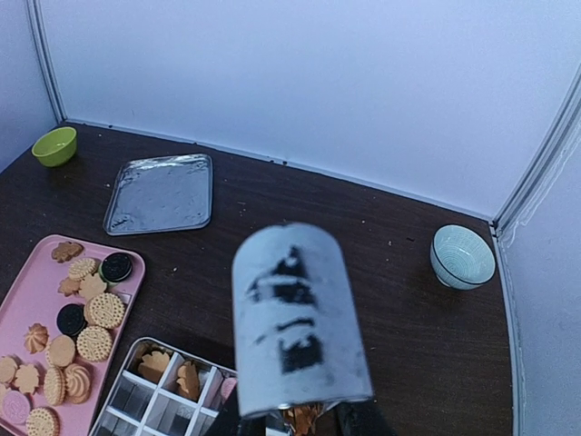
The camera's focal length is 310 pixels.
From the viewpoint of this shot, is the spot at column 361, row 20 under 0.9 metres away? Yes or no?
Yes
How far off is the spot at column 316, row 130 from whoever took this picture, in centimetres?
I'd estimate 56.5 centimetres.
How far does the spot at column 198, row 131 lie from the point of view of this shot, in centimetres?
63.4 centimetres or so.
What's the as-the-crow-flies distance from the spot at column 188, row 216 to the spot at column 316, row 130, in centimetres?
roughly 28.1 centimetres
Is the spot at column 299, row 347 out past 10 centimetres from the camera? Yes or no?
No
